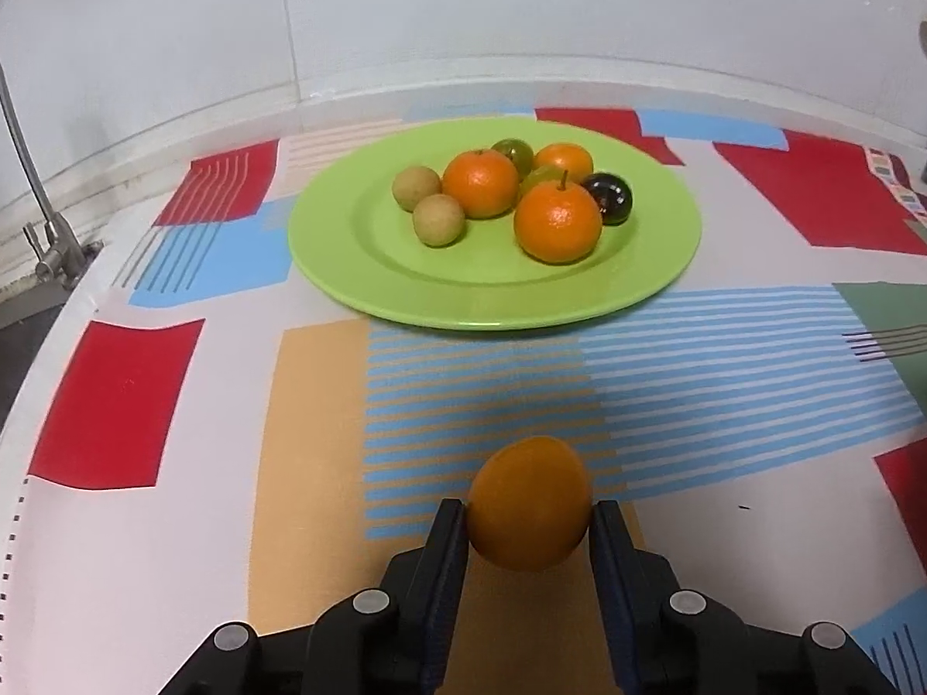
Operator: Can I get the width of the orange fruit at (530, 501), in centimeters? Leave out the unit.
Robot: 3.0
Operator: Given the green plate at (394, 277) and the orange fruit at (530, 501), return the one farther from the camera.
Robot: green plate
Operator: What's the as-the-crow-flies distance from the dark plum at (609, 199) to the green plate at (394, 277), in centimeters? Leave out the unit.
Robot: 11.3
